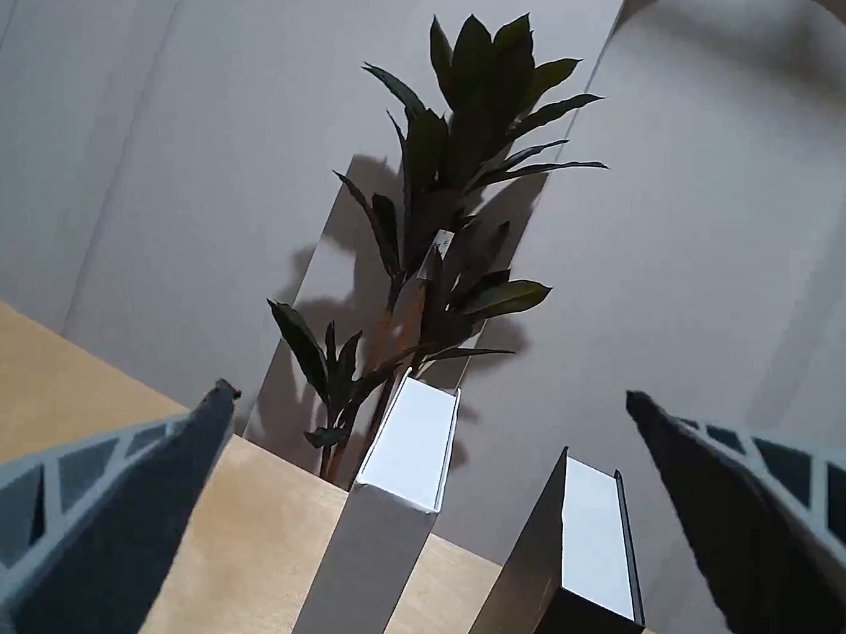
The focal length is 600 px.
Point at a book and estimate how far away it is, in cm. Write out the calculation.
Position in the image: (397, 491)
Endpoints: (304, 601), (382, 633)
Apparent size = √((382 − 304)² + (633 − 601)²) = 84 px
Physical size ≈ 3.9 cm
Depth = focal length × physical size / apparent size = 600 × 3.9 / 84 = 27.9 cm
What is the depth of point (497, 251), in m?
1.520
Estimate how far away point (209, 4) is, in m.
1.830
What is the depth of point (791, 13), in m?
1.603
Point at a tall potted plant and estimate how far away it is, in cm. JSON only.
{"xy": [458, 153], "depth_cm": 131.5}
